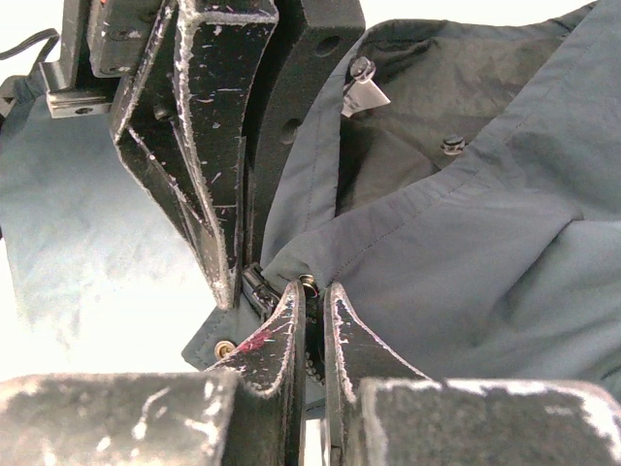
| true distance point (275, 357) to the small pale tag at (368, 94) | 29.8 centimeters |
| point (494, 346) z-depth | 20.9 centimeters |
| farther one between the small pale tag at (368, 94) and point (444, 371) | the small pale tag at (368, 94) |
